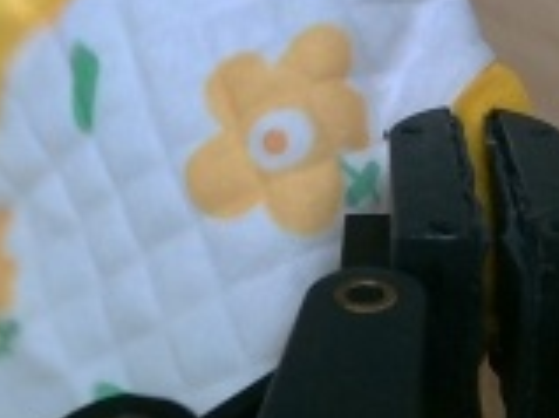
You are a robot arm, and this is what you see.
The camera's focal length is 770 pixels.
Operator: Range to pixel (x=290, y=145)?
Robot: 9.4 cm.
Operator: Tell which is farther away: pixel (x=402, y=296) or pixel (x=156, y=12).
Robot: Pixel (x=156, y=12).
Operator: How far away does pixel (x=261, y=15) sit from the point where this was shot?
Robot: 10.0 cm.
Operator: Is pixel (x=546, y=349) in front of pixel (x=128, y=261), as seen from the camera? True or false?
Robot: True.
